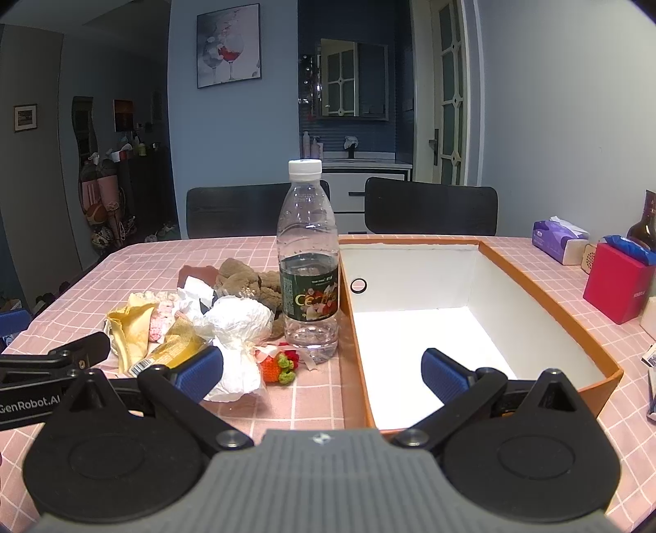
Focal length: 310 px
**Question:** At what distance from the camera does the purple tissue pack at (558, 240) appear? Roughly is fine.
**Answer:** The camera is 59 centimetres from the purple tissue pack at (558, 240).

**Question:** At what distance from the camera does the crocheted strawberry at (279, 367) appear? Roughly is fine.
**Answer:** The camera is 30 centimetres from the crocheted strawberry at (279, 367).

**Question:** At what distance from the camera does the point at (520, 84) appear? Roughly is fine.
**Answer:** The camera is 72 centimetres from the point at (520, 84).

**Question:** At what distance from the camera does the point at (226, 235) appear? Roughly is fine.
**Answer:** The camera is 79 centimetres from the point at (226, 235).

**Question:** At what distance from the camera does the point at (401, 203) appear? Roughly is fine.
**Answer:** The camera is 82 centimetres from the point at (401, 203).

